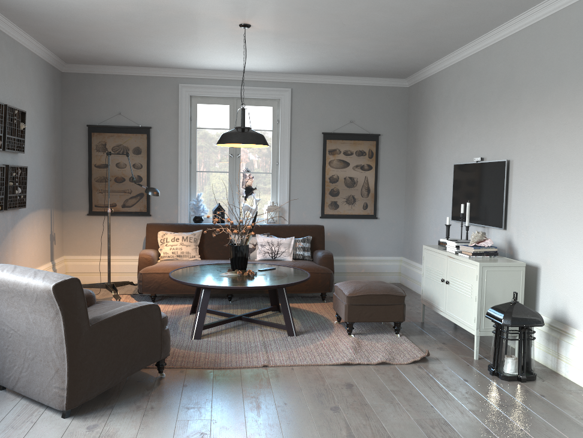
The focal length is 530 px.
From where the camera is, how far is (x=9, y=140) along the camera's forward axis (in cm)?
485

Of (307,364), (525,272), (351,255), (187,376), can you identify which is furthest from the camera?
(351,255)

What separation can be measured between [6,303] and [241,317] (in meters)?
2.20

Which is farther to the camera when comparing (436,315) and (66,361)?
(436,315)

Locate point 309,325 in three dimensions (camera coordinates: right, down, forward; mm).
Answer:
(167, 992, 4958)

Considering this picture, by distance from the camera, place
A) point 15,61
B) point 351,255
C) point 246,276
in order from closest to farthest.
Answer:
point 246,276 < point 15,61 < point 351,255

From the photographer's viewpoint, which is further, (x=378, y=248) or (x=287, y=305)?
(x=378, y=248)

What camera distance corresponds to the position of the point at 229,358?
399 centimetres

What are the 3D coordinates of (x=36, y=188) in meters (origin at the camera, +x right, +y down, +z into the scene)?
(-2.76, -0.33, 5.74)

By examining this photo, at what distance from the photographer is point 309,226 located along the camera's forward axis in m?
6.53

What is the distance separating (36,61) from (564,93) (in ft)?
16.8

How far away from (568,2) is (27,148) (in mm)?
5049

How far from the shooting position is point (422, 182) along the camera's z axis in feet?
21.8

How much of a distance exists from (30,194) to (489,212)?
15.1 ft

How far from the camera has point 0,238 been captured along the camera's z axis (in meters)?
4.80

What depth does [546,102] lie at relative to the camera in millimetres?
4107

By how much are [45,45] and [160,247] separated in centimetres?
248

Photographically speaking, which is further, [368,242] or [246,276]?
[368,242]

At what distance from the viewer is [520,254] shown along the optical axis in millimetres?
4443

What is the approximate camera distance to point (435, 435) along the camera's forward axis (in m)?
2.85

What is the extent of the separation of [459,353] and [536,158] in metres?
1.67

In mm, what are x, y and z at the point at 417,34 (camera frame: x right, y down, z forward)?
(1179, -1719, 4967)

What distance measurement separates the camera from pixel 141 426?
2.88 m
